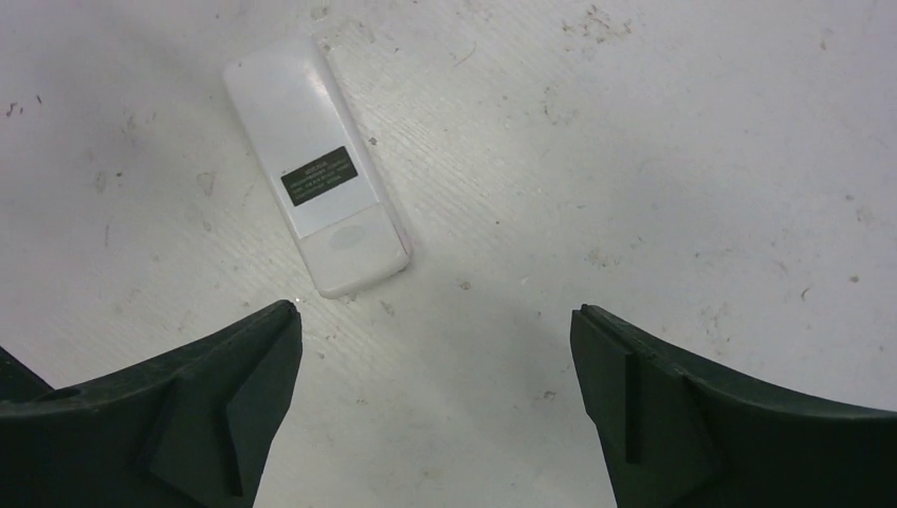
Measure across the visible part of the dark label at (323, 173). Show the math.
True size ~ 3.6 cm
Edges: (287, 192), (350, 161)
Size in pixels = sqrt((350 - 287)**2 + (192 - 161)**2) = 70 px
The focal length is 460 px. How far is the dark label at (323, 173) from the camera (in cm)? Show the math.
Distance = focal length * true size / size in pixels = 460 * 3.6 / 70 = 23.7 cm
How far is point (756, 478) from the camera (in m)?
0.064
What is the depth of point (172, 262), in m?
0.255
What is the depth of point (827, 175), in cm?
25.5
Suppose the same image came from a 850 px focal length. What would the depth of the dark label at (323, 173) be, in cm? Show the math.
Distance = focal length * true size / size in pixels = 850 * 3.6 / 70 = 43.7 cm
